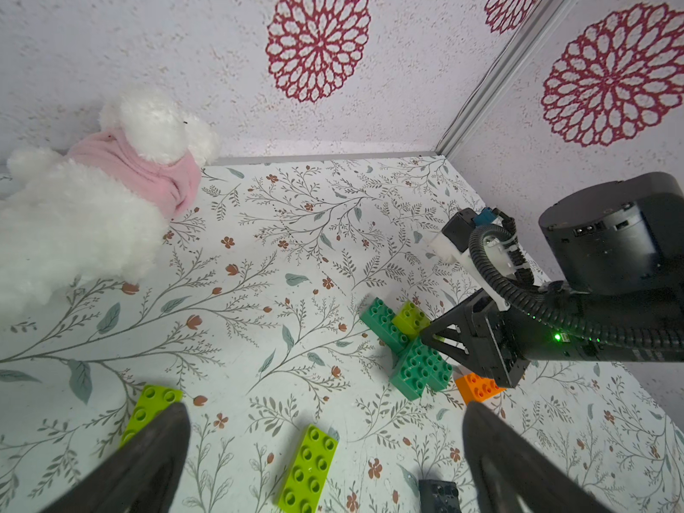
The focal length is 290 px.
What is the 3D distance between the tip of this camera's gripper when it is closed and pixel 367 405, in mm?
258

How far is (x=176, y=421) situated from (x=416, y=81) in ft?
2.170

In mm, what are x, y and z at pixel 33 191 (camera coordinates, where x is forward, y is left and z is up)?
(210, 238, 47)

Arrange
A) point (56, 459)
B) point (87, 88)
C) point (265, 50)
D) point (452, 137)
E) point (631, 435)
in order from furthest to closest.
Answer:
point (452, 137) > point (631, 435) > point (265, 50) > point (87, 88) > point (56, 459)

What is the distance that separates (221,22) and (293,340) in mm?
375

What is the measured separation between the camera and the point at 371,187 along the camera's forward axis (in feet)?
1.855

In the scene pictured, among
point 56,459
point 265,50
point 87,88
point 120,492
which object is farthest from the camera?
point 265,50

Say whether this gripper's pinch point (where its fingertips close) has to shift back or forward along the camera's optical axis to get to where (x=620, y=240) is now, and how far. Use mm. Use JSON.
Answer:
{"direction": "forward", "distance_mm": 80}

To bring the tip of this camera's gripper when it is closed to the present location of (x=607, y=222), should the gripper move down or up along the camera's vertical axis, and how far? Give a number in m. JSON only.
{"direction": "up", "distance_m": 0.068}

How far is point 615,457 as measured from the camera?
43.7 cm

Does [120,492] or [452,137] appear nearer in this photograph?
[120,492]

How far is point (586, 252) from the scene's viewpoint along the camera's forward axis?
19.0 centimetres

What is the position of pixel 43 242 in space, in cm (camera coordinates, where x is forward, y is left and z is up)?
(18.2, 19.9, 0.9)

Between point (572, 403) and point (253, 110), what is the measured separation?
666 millimetres

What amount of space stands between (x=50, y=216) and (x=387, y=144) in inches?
24.93

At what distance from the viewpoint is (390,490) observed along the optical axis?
29.2 cm

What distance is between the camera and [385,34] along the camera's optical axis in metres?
0.474

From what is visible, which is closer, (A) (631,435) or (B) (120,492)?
(B) (120,492)

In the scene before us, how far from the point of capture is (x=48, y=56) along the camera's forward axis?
288 millimetres

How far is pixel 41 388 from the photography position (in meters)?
0.226

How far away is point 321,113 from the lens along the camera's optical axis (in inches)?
21.01

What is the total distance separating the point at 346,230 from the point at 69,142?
390 mm

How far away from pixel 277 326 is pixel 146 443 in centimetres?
26.5

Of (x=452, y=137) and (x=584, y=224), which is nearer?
(x=584, y=224)

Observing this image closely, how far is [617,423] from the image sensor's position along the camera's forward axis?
478 mm

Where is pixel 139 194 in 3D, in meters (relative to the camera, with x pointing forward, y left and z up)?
(0.255, 0.186, 0.053)

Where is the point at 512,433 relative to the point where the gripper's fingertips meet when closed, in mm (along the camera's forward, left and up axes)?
(-19, -49, 6)
